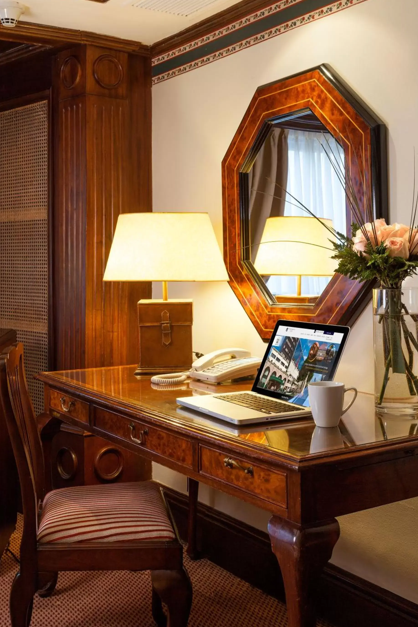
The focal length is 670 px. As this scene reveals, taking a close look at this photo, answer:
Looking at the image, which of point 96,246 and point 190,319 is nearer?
point 190,319

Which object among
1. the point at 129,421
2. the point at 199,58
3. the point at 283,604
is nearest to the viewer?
the point at 129,421

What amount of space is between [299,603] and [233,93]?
2088 mm

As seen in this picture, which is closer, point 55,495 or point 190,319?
point 55,495

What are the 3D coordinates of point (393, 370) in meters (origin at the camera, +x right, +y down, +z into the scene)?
(0.52, 0.16, 1.88)

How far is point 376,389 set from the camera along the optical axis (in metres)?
1.92

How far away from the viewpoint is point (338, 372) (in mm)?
2418

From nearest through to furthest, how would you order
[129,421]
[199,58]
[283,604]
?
[129,421], [283,604], [199,58]

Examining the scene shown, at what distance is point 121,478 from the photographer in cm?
327

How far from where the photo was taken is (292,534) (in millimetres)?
1500

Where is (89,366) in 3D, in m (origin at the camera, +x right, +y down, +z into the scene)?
(-0.58, 0.26, 3.24)

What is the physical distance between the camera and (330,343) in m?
1.97

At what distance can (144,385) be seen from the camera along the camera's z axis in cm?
240

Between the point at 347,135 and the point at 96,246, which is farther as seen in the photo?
the point at 96,246

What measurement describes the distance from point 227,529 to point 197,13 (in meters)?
2.23

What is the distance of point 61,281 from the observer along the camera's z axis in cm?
336

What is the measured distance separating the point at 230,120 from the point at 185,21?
52 centimetres

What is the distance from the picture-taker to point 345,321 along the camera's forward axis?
91.8 inches

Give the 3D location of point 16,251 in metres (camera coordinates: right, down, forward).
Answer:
(-1.04, -0.34, 3.64)

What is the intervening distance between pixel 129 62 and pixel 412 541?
8.24 ft

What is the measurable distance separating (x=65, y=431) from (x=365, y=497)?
6.28 ft

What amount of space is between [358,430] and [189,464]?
468 mm

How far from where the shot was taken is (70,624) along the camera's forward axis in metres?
2.43
